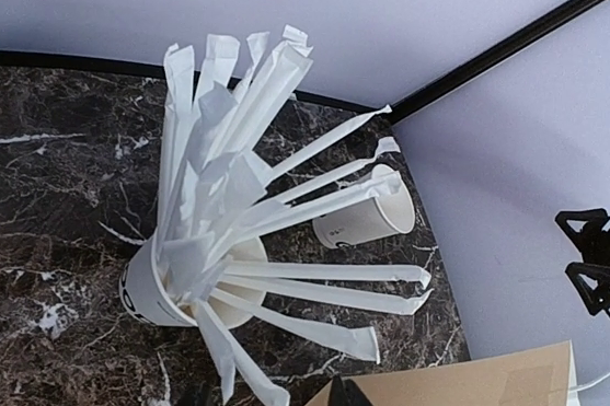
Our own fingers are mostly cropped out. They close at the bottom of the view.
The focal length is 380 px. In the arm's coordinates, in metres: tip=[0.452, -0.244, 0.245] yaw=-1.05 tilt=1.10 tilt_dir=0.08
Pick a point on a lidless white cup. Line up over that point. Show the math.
Lidless white cup: pixel (373, 219)
Going straight down, the gripper lands at: (84, 384)
Error right in the picture ≈ 0.257 m
Error up in the picture ≈ 0.185 m
Picture right, in the arm's axes = (cos(yaw), sin(yaw)) = (cos(-1.05), sin(-1.05)) = (0.498, -0.867)
Picture up, in the arm's axes = (-sin(yaw), cos(yaw)) = (0.867, 0.498)
Move = error right × picture right + error up × picture up = 0.257 × (0.498, -0.867) + 0.185 × (0.867, 0.498) = (0.288, -0.131) m
Goal = tip + move = (0.452, -0.244) + (0.288, -0.131) = (0.740, -0.375) m
Length of the move = √(0.288² + (-0.131)²) = 0.316 m
Lined up to begin with (within 0.02 m)? 0.316 ≥ 0.02, so no
